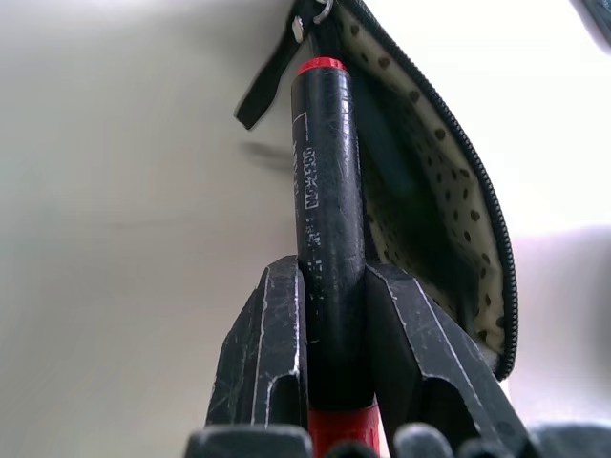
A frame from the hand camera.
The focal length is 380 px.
Question: At what distance from the camera does the surface at column 481, row 212 appear?
A. 33.3 centimeters
B. 19.2 centimeters
C. 57.6 centimeters
D. 11.1 centimeters
Answer: D

Question: Which is farther out, the surface at column 115, row 230 or the surface at column 495, row 321?
A. the surface at column 115, row 230
B. the surface at column 495, row 321
Answer: A

Question: The surface at column 338, row 118 — depth?
A. 2.2 centimeters
B. 4.7 centimeters
C. 10.0 centimeters
D. 21.1 centimeters
Answer: C

Question: Find the distance between the surface at column 318, row 52 and the camera.
A. 6.2 centimeters
B. 8.9 centimeters
C. 12.7 centimeters
D. 18.0 centimeters
Answer: C

Question: The surface at column 338, row 118 is how far from the surface at column 503, row 252?
A. 24.8 centimeters
B. 48.8 centimeters
C. 6.4 centimeters
D. 12.6 centimeters
Answer: C

Question: Report the depth value at the surface at column 503, row 252.
A. 45.0 centimeters
B. 11.3 centimeters
C. 22.6 centimeters
Answer: B

Question: Give an estimate of the distance between the surface at column 318, row 52 and the surface at column 495, row 321.
A. 14.8 centimeters
B. 10.3 centimeters
Answer: B

